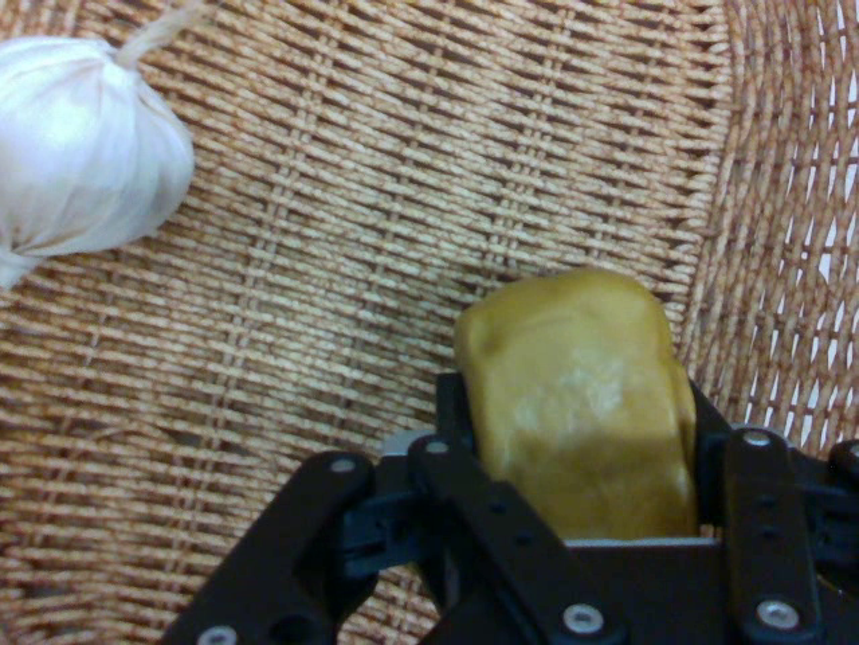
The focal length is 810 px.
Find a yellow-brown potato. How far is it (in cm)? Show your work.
Position in the image: (580, 390)
Edge pixels: (478, 438), (688, 388)
Span in pixels = sqrt((688 - 478)**2 + (438 - 388)**2) = 216 px
Real span ~ 4.4 cm
Depth = focal length * real span / span in pixels = 810 * 4.4 / 216 = 16.5 cm
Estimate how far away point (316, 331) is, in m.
0.21
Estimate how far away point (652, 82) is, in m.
0.23
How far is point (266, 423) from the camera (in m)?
0.21
